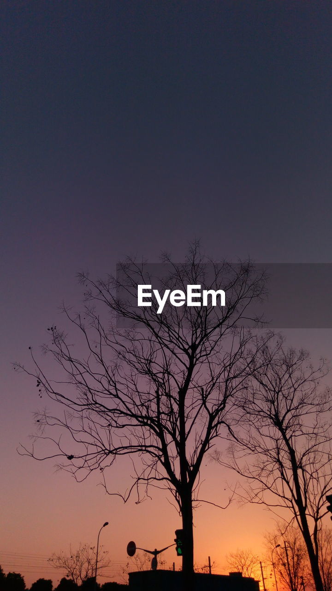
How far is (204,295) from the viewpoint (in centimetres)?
1091

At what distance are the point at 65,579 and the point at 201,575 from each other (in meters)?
39.3

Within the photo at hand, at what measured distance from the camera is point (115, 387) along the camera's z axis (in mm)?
9570

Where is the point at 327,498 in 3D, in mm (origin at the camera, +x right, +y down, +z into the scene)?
(4176, 5237, 11031)

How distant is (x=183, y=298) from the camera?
10.9 metres

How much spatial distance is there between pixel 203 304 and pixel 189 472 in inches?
154

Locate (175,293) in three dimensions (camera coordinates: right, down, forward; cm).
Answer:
(26, -5, 1107)

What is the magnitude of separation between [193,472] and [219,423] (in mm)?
1233

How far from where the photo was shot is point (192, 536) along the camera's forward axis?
8.59 metres

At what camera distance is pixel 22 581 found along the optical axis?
55.5 meters

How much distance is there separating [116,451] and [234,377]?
10.3ft

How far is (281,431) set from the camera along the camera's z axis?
16375 mm

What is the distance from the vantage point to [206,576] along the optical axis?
31203 millimetres

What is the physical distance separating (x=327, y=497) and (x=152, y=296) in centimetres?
693

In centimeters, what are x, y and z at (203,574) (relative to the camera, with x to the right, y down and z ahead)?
(269, 2019, 3097)

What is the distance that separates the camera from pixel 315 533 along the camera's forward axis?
1591 cm

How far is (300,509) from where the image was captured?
15672mm
